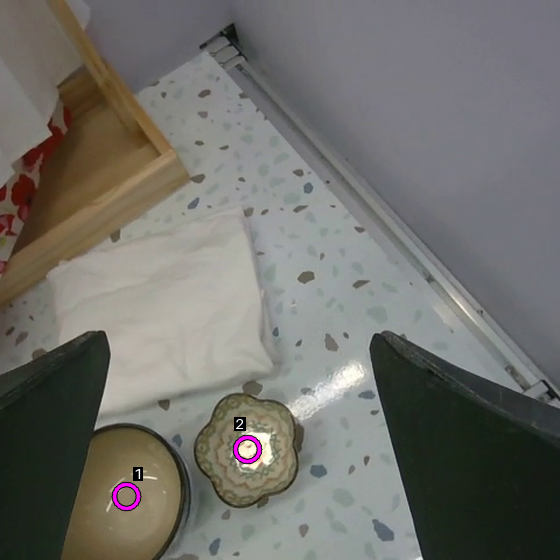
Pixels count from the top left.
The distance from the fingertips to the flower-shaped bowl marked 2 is thirty centimetres.
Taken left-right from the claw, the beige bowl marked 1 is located eleven centimetres to the left.
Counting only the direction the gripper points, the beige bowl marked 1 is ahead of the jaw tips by four centimetres.
